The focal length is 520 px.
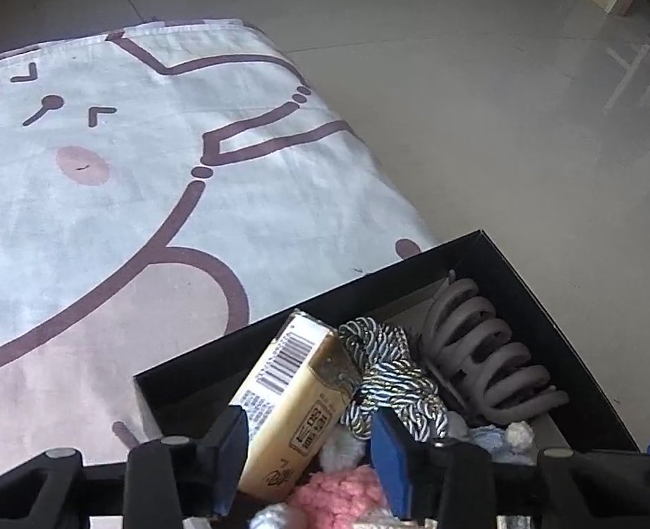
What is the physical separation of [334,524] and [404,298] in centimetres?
13.7

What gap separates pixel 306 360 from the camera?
207 millimetres

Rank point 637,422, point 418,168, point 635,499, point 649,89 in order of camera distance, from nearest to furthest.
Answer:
1. point 635,499
2. point 637,422
3. point 418,168
4. point 649,89

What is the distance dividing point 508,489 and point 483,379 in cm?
16.4

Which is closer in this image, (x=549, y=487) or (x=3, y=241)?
(x=549, y=487)

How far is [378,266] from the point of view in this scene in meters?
0.340

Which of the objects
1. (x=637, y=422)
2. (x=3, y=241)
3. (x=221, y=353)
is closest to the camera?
(x=221, y=353)

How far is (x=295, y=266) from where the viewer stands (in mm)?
320

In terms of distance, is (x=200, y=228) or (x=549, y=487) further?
(x=200, y=228)

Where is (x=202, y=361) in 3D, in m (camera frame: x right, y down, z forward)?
(-0.050, 0.040, 0.209)

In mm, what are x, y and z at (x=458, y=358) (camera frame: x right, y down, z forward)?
(68, 47, 258)

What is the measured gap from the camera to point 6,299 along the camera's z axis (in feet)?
0.849

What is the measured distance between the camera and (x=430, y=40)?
35.72 inches

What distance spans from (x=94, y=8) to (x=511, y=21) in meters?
0.907

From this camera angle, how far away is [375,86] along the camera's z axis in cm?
76.8

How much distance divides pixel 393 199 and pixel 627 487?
31.5cm

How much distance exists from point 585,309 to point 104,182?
568mm

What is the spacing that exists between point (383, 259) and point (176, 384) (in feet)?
0.580

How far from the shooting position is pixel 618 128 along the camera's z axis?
931 millimetres

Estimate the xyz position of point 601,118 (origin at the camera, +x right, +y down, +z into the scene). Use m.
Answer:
(0.563, -0.305, 0.933)

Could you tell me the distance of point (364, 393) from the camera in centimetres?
25.2

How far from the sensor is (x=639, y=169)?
33.81 inches

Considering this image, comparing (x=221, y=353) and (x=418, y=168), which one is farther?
(x=418, y=168)
